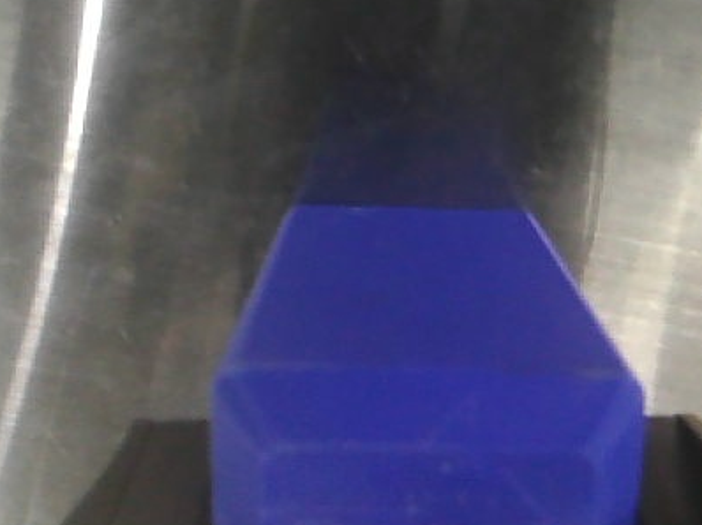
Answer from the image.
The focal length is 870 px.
A string stretched from the spot at pixel (510, 201) to the spot at pixel (688, 53) would measure 1.5 inches.
The z-distance from the camera to the spot at pixel (662, 141) is 5.9 inches.
The spot at pixel (431, 178) sits 5.9 inches from the camera.
From the spot at pixel (113, 307) to the spot at pixel (560, 423) it is 4.0 inches.
